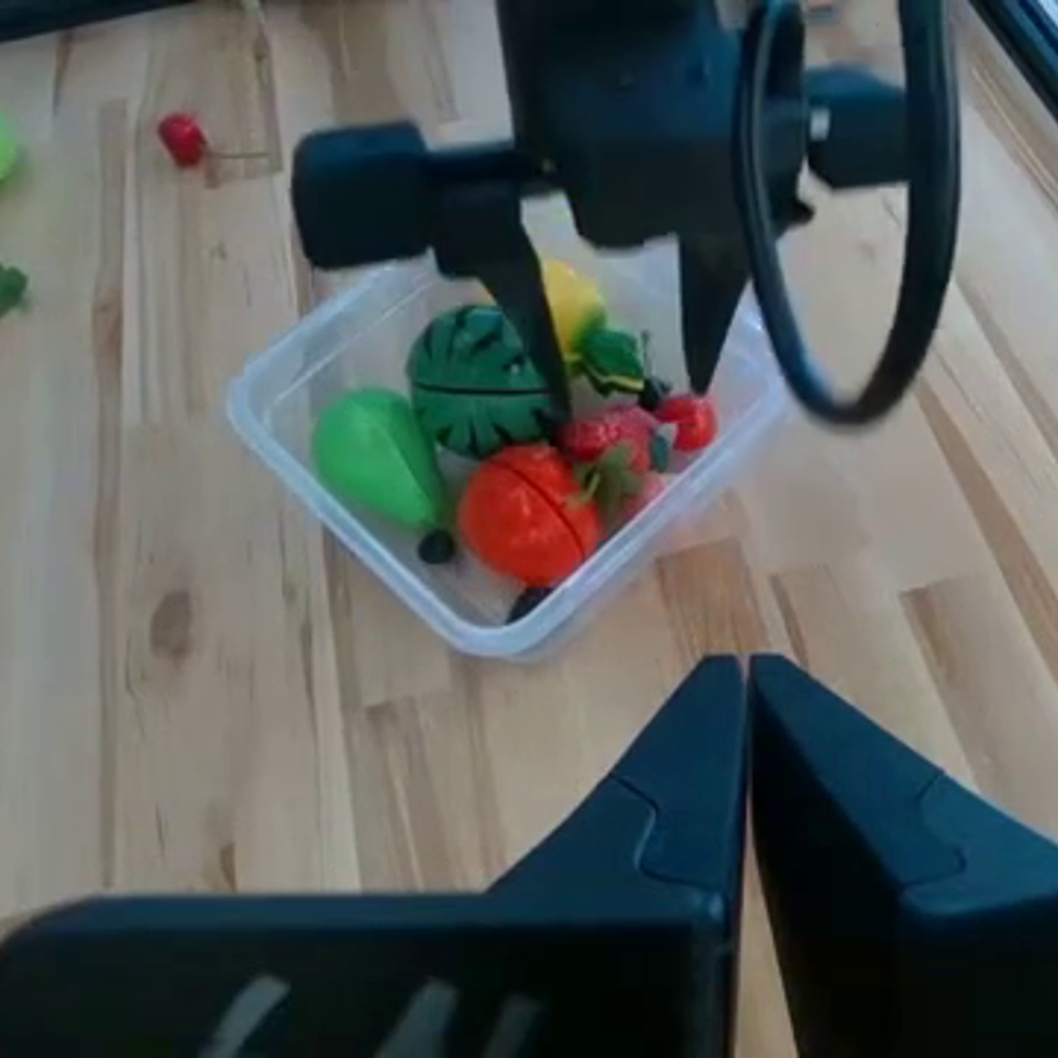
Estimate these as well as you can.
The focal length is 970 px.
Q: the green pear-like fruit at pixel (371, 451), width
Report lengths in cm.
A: It measures about 4.7 cm.
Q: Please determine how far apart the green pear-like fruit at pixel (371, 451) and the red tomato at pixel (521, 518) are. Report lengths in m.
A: 0.072 m
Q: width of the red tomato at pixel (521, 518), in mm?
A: I'd say 51 mm.
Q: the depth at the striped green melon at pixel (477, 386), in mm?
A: The camera is 367 mm from the striped green melon at pixel (477, 386).
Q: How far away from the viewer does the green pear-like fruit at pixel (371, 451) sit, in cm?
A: 37.5 cm, roughly.
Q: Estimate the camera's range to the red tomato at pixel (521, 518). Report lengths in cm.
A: I'd estimate 35.0 cm.
